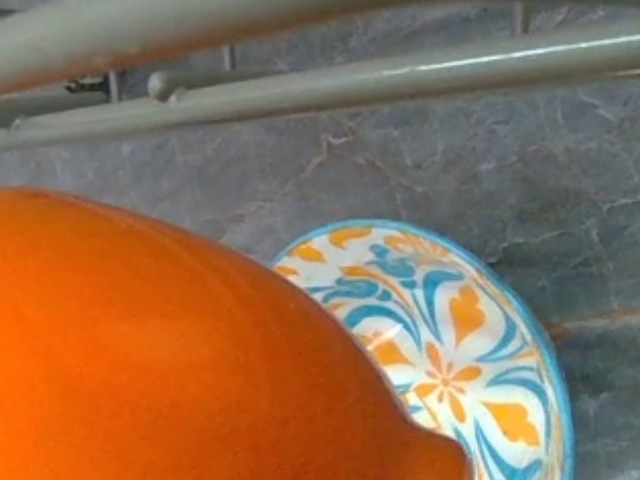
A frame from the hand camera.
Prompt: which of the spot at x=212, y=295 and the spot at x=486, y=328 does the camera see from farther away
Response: Of the spot at x=212, y=295 and the spot at x=486, y=328, the one farther from the camera is the spot at x=486, y=328.

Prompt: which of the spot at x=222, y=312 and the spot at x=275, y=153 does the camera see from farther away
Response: Of the spot at x=222, y=312 and the spot at x=275, y=153, the one farther from the camera is the spot at x=275, y=153.

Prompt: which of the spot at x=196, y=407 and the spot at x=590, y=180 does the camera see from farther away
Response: Of the spot at x=196, y=407 and the spot at x=590, y=180, the one farther from the camera is the spot at x=590, y=180.

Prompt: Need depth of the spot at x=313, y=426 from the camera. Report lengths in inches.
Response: The camera sees the spot at x=313, y=426 at a depth of 3in.

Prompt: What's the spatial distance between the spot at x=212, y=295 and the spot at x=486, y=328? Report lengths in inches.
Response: The spot at x=486, y=328 lies at a distance from the spot at x=212, y=295 of about 8in.

